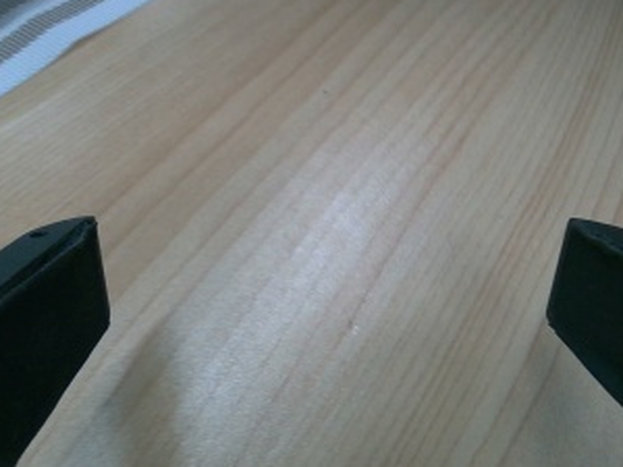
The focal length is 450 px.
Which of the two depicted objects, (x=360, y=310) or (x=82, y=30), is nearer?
(x=360, y=310)

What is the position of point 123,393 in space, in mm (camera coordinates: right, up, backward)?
(-45, -38, -105)

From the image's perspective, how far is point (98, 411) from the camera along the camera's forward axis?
10.3 centimetres

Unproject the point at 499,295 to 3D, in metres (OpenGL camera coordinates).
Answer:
(0.050, -0.017, -0.122)

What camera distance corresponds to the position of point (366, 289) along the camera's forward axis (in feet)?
0.40

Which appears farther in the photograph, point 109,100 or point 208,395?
point 109,100

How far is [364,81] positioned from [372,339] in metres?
0.09

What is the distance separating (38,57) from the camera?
0.16 metres

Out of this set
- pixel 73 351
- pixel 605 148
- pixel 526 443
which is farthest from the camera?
pixel 605 148

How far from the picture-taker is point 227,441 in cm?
10.1

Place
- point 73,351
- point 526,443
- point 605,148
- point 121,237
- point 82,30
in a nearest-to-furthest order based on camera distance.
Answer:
point 73,351
point 526,443
point 121,237
point 605,148
point 82,30

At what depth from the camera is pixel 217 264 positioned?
0.12 metres

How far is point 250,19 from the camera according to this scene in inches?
7.04

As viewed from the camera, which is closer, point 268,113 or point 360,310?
point 360,310

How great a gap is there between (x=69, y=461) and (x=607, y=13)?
24.5 cm

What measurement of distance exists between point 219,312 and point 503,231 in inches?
3.30

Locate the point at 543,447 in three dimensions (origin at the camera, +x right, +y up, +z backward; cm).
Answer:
(5.3, -4.9, -10.3)

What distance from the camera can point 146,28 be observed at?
0.572 ft

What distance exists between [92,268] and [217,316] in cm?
4.2

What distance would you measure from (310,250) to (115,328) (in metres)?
0.06

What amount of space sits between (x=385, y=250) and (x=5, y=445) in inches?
3.77

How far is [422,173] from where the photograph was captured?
14.2 centimetres

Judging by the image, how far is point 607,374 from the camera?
0.08 m
